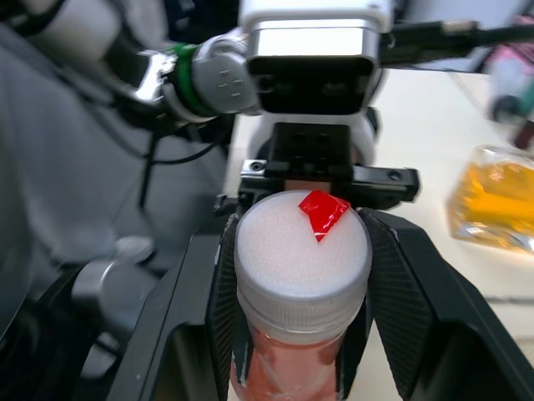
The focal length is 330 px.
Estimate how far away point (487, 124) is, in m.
0.504
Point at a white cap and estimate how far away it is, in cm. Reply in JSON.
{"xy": [303, 286], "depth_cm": 7.6}
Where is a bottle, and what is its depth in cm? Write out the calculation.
Position in the image: (490, 210)
Edge pixels: (490, 147), (490, 244)
Size in pixels = 244 - 147 = 97 px
Actual size ≈ 10.0 cm
Depth = focal length · actual size / size in pixels = 330 · 10.0 / 97 = 34.0 cm
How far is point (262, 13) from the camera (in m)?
0.099
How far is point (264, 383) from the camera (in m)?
0.101
